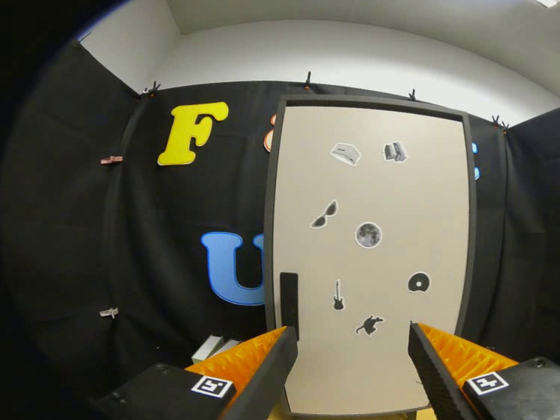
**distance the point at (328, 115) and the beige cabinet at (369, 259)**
0.287 m

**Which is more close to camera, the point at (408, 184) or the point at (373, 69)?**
the point at (408, 184)

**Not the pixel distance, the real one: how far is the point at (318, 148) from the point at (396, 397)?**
0.600 m

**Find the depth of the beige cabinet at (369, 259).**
0.356 m

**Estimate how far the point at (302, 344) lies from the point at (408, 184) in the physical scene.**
0.367 m

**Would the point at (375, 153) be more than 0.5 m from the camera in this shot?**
no

